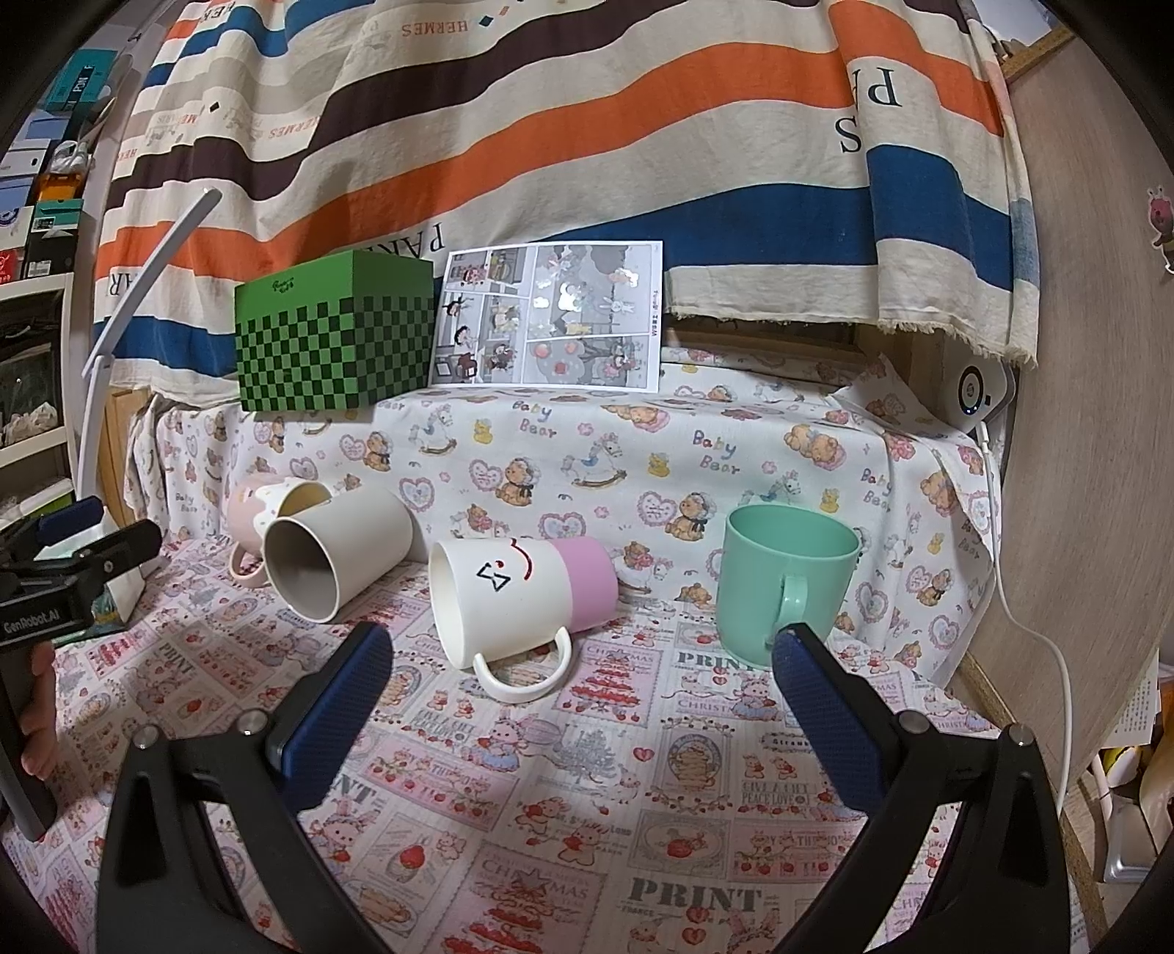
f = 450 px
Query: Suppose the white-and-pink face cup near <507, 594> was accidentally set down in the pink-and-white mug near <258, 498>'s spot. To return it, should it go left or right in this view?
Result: Right.
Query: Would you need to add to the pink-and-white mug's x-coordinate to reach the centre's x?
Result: Yes.
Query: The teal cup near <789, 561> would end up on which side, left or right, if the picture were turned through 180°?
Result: Left.
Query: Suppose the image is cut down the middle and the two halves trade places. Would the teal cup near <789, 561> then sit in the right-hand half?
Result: No.
